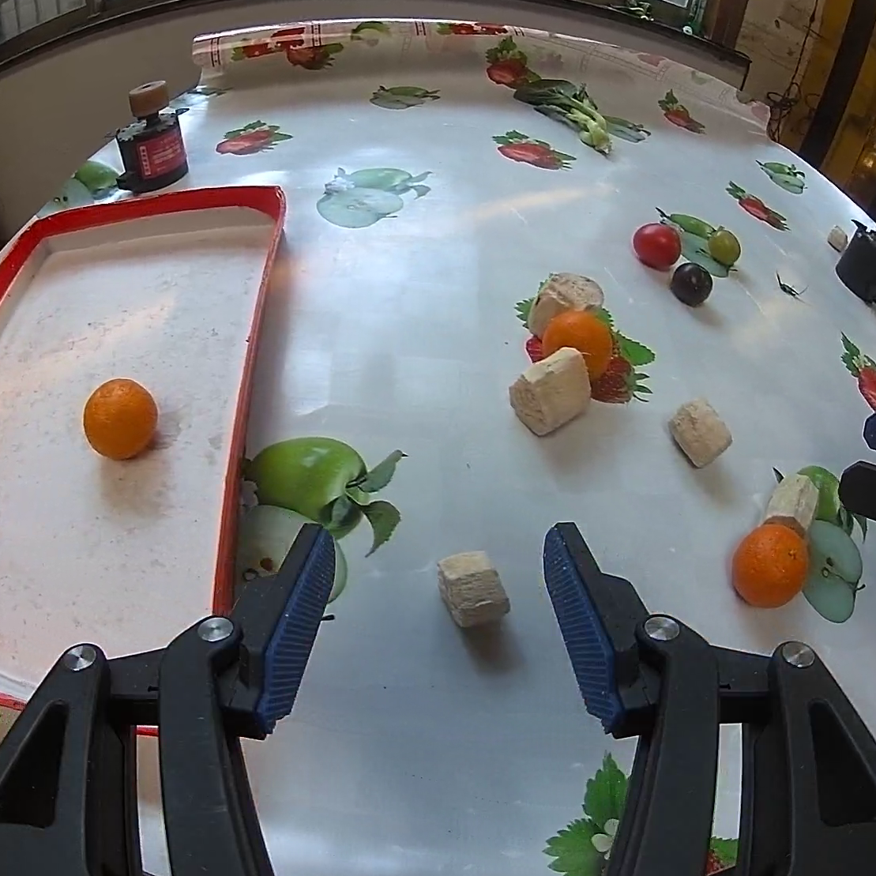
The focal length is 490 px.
What's the minimum gripper opening that fits around the small tan block? A rough figure will do. Answer in a sentence.
Answer: The width across the small tan block works out to 2 cm.
For the tabletop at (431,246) and the red tray, which is farther from the camera? Answer in a sentence.
Answer: Of the tabletop and the red tray, the more distant from the viewpoint is the tabletop.
Tell me which of the small tan block and the dark round fruit is more distant from the lens. Answer in a sentence.
Answer: Ranking the small tan block and the dark round fruit by depth, the farther comes out as the dark round fruit.
